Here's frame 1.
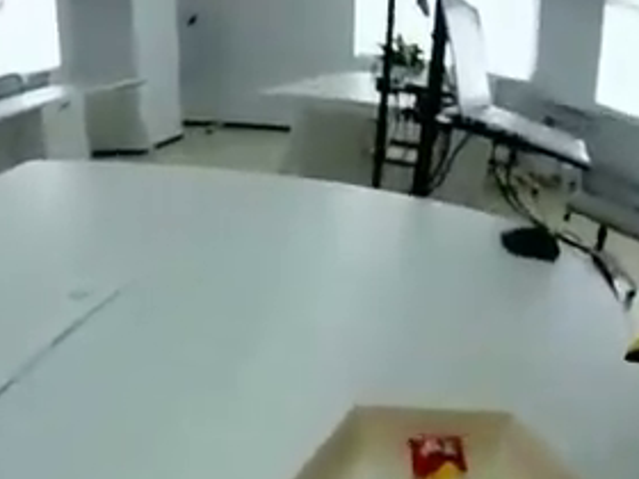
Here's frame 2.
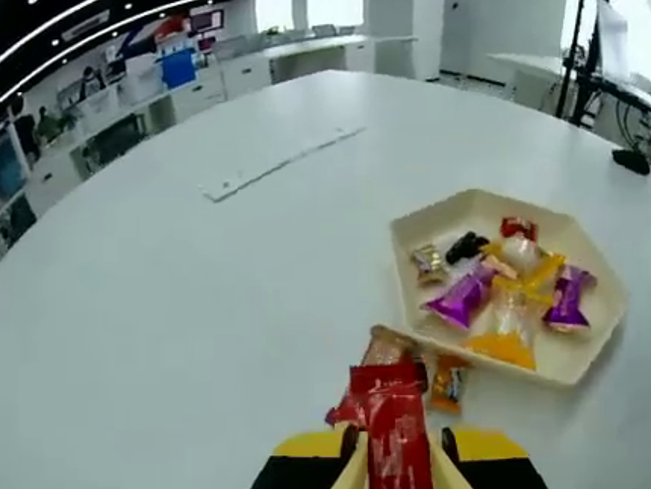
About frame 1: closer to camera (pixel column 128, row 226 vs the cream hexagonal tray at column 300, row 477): The cream hexagonal tray at column 300, row 477.
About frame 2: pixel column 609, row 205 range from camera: 31.9 cm.
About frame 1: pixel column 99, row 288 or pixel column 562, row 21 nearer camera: Pixel column 99, row 288.
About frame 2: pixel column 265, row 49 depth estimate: 338.3 cm.
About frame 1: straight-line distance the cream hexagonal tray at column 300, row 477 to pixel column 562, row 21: 480.5 cm.
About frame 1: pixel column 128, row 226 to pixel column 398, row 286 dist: 37.1 cm.
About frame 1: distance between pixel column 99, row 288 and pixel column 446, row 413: 37.1 cm.
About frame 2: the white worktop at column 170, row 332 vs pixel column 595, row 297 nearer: Pixel column 595, row 297.
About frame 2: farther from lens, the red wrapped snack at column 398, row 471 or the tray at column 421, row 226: The tray.
